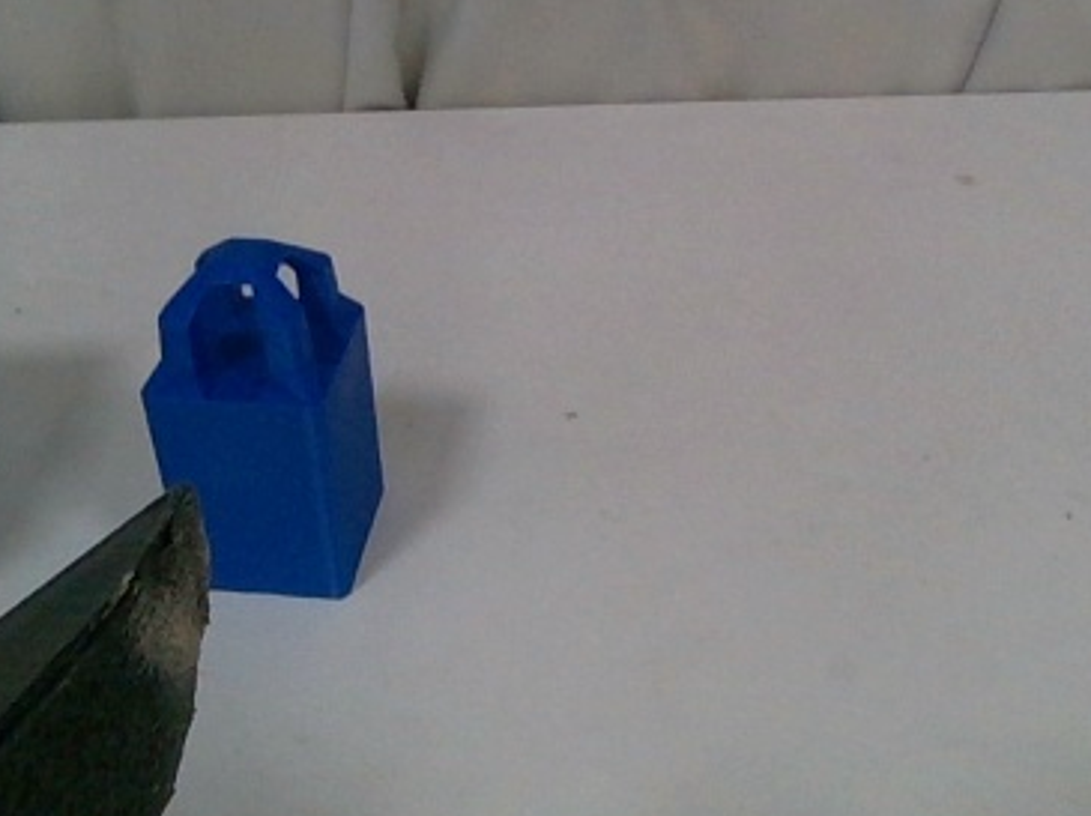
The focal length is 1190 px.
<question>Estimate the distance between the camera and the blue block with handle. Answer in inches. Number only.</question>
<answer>11.4</answer>
